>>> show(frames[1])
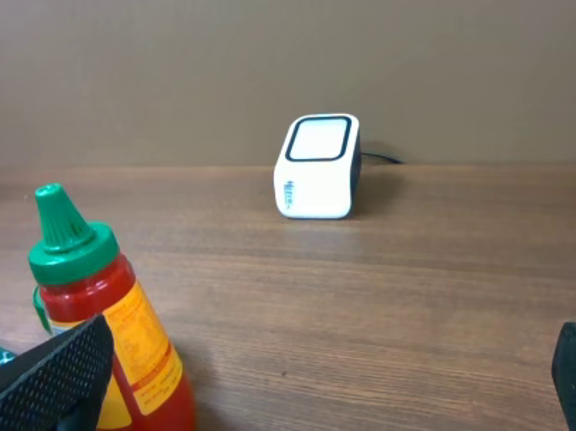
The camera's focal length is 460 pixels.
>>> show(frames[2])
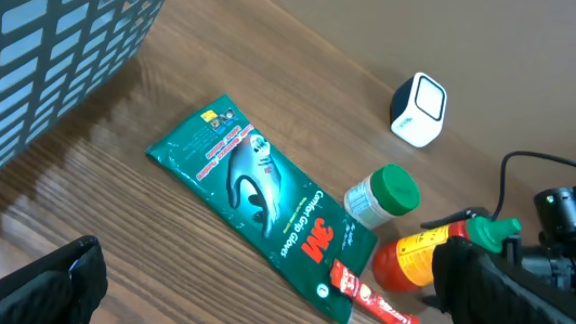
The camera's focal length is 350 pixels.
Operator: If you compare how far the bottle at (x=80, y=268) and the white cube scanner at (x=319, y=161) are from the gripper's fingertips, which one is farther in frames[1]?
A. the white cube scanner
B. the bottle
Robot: A
